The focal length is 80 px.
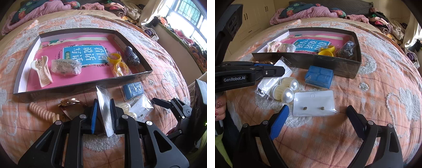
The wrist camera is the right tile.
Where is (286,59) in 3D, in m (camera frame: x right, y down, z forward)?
(-0.066, -0.053, 0.152)

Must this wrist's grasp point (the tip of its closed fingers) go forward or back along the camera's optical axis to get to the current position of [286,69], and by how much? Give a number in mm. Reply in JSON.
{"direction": "forward", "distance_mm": 21}

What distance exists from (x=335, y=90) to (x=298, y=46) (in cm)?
18.3

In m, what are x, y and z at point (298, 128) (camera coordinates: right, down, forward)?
(-0.027, 0.062, 0.100)

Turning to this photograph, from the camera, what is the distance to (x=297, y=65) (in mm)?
160

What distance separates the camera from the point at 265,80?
4.53 inches

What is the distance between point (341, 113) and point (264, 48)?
0.309 meters

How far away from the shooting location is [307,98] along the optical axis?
126 mm

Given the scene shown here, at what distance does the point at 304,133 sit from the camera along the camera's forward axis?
0.095 metres

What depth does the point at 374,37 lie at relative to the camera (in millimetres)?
338

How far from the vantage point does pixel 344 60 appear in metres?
0.116

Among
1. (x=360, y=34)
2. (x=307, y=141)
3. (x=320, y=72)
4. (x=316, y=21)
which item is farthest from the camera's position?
(x=316, y=21)

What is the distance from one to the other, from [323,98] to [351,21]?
1.137m

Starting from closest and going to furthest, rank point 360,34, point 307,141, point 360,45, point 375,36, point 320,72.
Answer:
point 307,141
point 320,72
point 360,45
point 360,34
point 375,36

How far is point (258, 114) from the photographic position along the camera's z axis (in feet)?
0.357

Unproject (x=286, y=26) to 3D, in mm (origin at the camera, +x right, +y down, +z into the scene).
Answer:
(-266, -500, 506)

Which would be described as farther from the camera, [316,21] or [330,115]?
[316,21]

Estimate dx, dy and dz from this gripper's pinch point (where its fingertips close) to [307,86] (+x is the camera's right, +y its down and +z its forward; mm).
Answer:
(-21, -33, 14)

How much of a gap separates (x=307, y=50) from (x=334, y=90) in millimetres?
139

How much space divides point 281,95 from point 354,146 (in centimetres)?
12.7

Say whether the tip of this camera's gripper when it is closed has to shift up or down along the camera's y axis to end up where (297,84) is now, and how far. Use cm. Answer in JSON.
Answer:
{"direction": "up", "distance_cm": 3.7}

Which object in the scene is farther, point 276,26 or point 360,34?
point 276,26

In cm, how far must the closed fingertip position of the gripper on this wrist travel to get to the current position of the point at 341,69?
7.5

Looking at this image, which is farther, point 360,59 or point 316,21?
point 316,21

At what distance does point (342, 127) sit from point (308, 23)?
0.736 metres

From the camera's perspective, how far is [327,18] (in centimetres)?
81.1

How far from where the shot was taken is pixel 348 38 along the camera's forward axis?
25.4 centimetres
